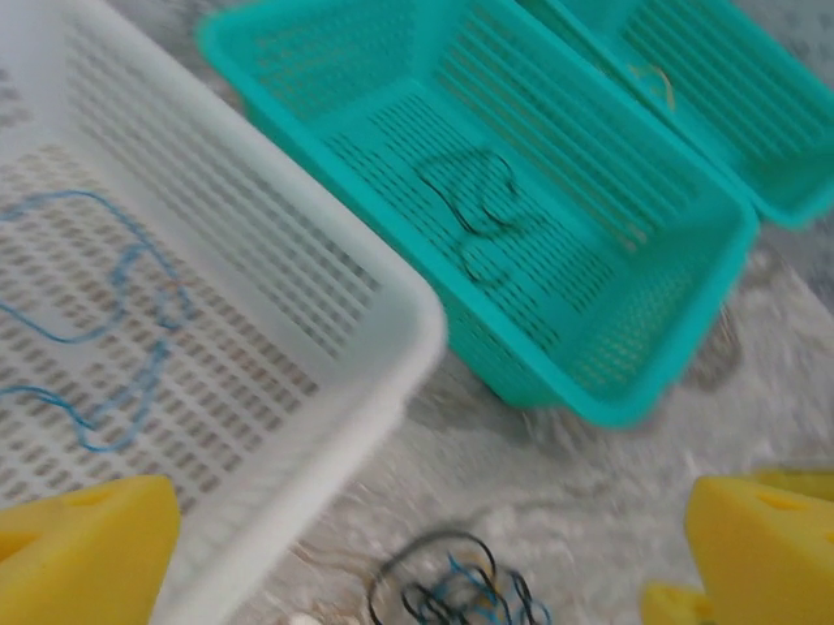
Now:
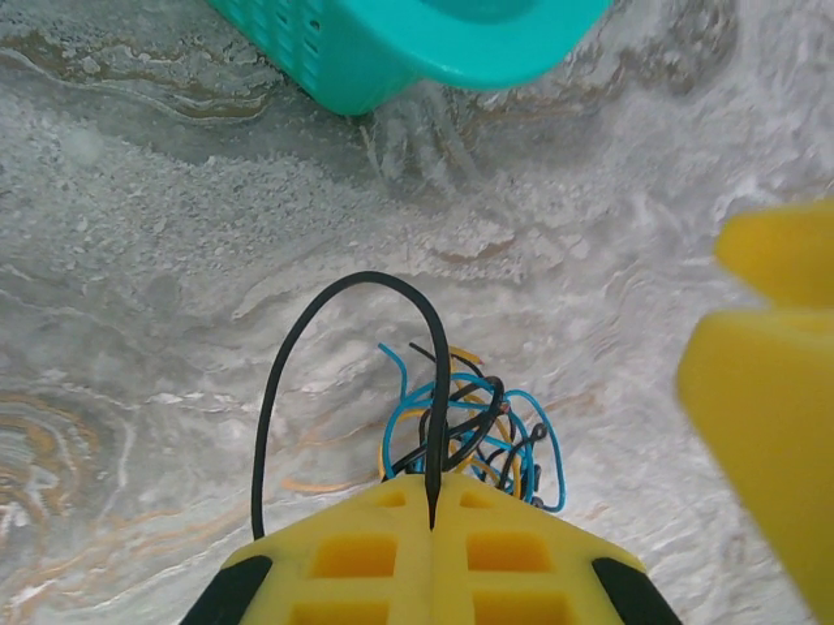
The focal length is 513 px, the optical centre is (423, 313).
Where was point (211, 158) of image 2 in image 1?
[450, 429]
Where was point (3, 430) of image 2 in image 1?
[352, 573]
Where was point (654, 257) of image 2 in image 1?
hidden
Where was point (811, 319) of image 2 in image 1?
moved
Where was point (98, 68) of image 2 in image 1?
hidden
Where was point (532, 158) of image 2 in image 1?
[618, 431]
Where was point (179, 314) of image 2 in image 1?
[434, 516]
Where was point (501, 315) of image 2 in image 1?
[607, 531]
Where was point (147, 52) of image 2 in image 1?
hidden
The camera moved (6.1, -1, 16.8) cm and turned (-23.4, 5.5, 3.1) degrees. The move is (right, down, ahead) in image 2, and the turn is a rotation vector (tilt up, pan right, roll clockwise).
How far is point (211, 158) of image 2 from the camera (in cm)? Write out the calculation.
Match in image 1: (450, 429)
Lens distortion: small
With the camera's turn undone = (450, 429) rotated by (23.4, -5.5, -3.1) degrees = (400, 216)
Shift in x = 400 - 211 = 189 px
Pixels from centre = 400 - 423 = -23 px
Depth = (focal length * move right - pixels from centre * move ahead) / shift = (513 * 6.1 - (-23) * 16.8) / 189 = (3129.3 - (-386.4)) / 189 = 3515.7 / 189 = 18.6 cm
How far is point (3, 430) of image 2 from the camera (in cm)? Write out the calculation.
Match in image 1: (352, 573)
Lens distortion: small
With the camera's turn undone = (352, 573) rotated by (23.4, -5.5, -3.1) degrees = (319, 350)
Shift in x = 319 - 3 = 316 px
Pixels from centre = 319 - 423 = -104 px
Depth = (focal length * move right - pixels from centre * move ahead) / shift = (513 * 6.1 - (-104) * 16.8) / 316 = (3129.3 - (-1747.2)) / 316 = 4876.5 / 316 = 15.4 cm
